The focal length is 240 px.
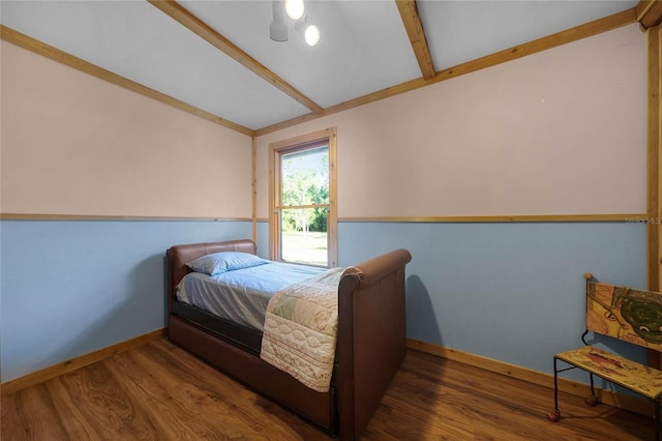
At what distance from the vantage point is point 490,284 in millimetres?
1895

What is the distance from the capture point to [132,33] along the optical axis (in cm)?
170

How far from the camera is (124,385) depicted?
1.71 meters

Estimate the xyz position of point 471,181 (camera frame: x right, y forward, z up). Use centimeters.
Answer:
(117, 197, 32)

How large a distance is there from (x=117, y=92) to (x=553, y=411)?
13.4 feet

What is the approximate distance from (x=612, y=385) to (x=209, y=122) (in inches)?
167

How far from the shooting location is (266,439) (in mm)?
1284

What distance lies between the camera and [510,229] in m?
1.83

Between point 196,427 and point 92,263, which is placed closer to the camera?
point 196,427

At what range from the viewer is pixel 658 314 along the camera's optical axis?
4.37 feet

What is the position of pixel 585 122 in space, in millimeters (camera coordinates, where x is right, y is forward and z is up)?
(1729, 1597, 663)

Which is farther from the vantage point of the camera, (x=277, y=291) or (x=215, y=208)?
(x=215, y=208)

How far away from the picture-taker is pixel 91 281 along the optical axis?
200cm

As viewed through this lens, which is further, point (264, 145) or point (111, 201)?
point (264, 145)

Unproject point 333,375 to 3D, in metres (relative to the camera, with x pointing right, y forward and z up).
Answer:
(0.01, 1.25, -0.82)

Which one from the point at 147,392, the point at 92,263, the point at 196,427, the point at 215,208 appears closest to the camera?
the point at 196,427

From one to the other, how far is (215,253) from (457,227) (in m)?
2.46

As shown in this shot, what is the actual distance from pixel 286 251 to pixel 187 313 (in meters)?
1.38

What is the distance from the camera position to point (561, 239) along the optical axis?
1673 millimetres

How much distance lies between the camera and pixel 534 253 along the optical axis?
1753 mm

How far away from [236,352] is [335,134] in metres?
2.30

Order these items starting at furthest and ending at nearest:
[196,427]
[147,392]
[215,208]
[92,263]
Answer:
1. [215,208]
2. [92,263]
3. [147,392]
4. [196,427]

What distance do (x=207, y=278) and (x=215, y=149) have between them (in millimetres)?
1691
